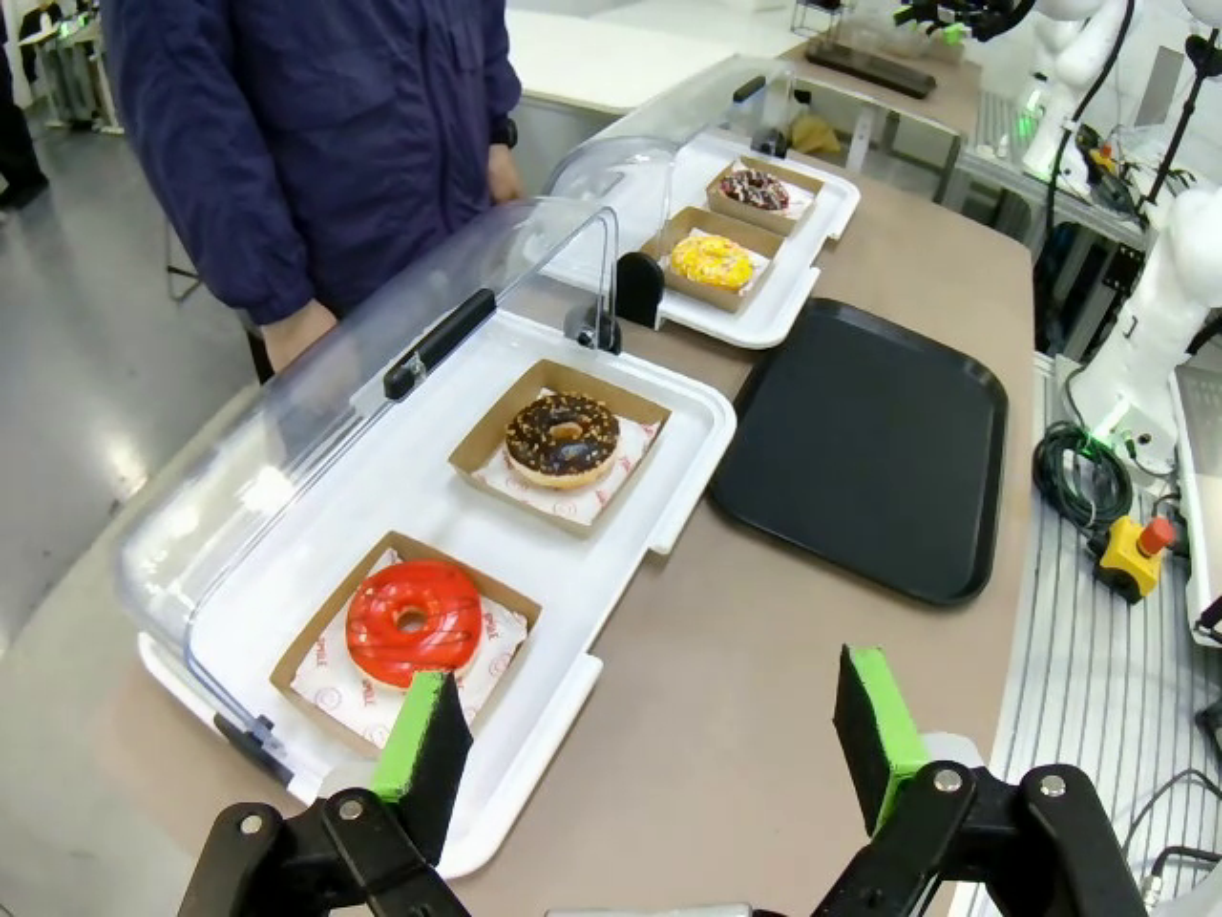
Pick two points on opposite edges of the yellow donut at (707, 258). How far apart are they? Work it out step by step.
Physical size ≈ 8.6 cm
Edge pixels: (675, 250), (750, 270)
Size in pixels = √((750 - 675)² + (270 - 250)²) = 78 px
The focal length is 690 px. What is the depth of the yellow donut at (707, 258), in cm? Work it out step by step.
Distance = focal length × physical size / size in pixels = 690 × 8.6 / 78 = 76.1 cm
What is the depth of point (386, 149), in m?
0.599
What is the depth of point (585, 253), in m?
0.599
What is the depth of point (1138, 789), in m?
0.514
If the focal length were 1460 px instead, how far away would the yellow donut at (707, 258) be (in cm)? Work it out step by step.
Distance = focal length × physical size / size in pixels = 1460 × 8.6 / 78 = 161.0 cm
